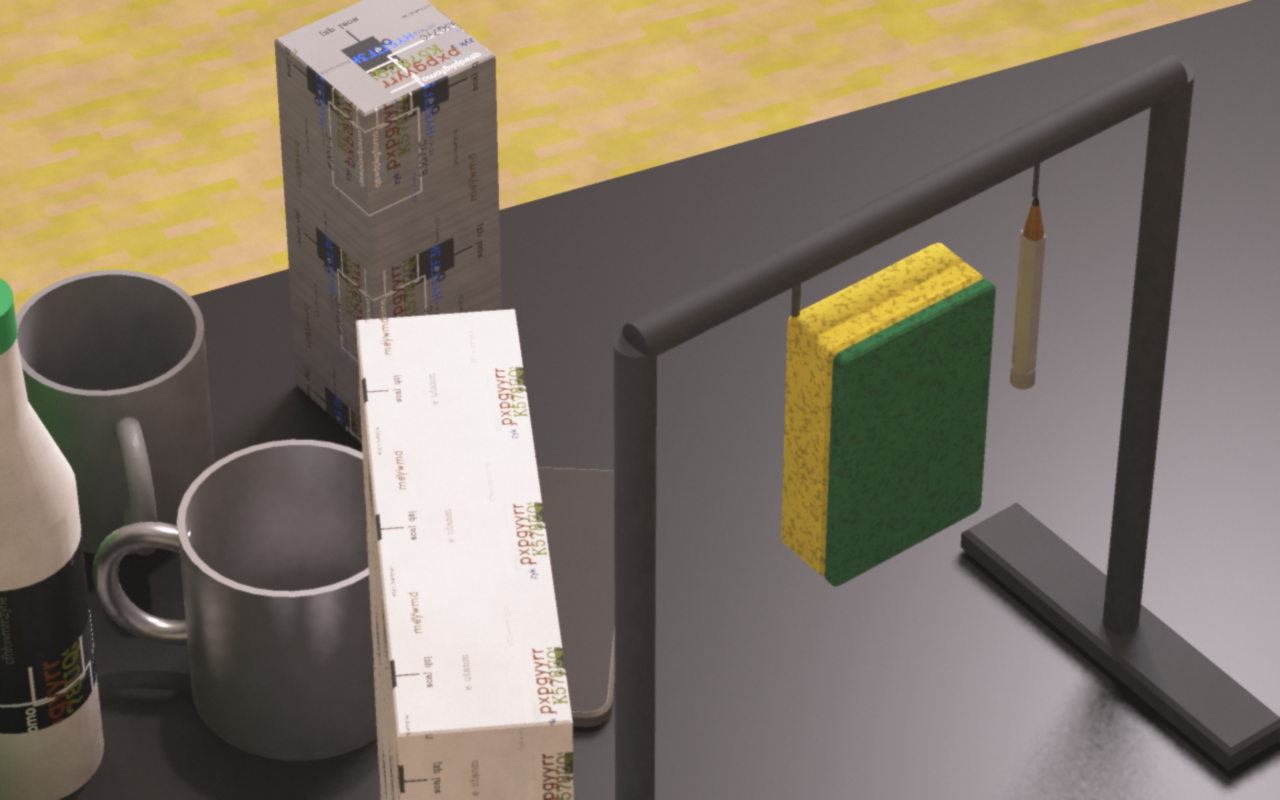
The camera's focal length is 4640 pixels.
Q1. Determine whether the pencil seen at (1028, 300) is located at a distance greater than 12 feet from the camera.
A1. no

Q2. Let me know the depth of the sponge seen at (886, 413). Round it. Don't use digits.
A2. five feet

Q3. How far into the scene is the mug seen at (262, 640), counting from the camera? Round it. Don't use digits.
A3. six feet

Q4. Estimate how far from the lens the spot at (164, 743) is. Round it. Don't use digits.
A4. six feet

